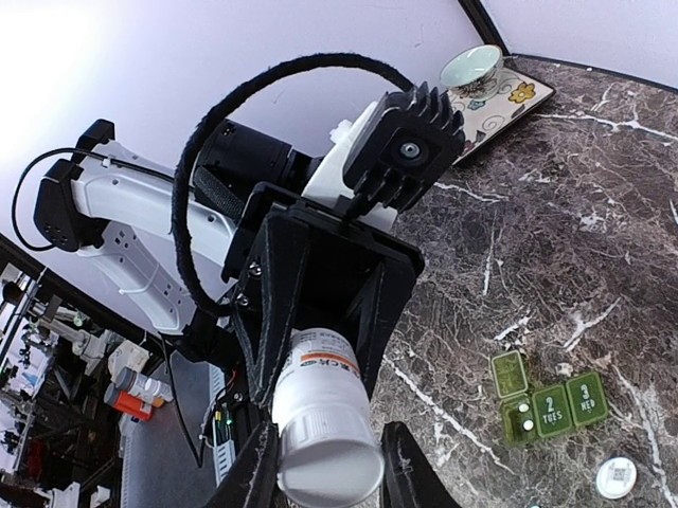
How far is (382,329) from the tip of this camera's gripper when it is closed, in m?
0.066

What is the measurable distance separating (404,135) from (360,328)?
0.275 feet

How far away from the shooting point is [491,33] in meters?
0.595

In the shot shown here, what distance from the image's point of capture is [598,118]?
1.191ft

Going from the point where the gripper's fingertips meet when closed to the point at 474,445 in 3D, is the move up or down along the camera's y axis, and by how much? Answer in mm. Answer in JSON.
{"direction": "down", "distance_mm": 117}

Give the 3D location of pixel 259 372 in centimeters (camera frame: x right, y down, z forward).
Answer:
(-2.6, 4.3, 12.8)

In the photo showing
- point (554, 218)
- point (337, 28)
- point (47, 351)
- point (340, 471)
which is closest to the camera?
point (340, 471)

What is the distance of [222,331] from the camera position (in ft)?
1.848

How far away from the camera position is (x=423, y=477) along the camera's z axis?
0.065 metres

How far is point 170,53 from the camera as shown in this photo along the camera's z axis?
0.505 m

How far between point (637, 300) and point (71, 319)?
1503 millimetres

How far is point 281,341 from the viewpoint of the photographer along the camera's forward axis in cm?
13.0

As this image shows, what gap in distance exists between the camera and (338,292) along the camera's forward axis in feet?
0.613

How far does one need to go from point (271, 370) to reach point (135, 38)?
613 millimetres

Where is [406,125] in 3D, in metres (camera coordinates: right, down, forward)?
(0.028, -0.047, 0.124)

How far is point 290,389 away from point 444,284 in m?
0.333

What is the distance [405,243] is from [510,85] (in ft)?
1.582

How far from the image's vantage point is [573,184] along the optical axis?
347 mm

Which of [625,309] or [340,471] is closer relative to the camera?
[340,471]

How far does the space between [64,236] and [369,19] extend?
0.594 metres

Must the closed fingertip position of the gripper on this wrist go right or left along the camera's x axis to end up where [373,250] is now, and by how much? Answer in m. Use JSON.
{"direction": "right", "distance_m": 0.021}

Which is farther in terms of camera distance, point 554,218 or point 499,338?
point 554,218

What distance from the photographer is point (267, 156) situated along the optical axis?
0.243 m

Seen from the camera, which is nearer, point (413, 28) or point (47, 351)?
point (413, 28)

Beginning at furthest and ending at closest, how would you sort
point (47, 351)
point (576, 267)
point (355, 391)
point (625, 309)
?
point (47, 351) > point (576, 267) > point (625, 309) > point (355, 391)

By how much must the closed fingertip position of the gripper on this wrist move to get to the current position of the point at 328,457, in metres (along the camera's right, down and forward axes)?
(0.000, -0.002, -0.014)

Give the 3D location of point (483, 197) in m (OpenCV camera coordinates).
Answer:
(0.200, -0.075, 0.438)
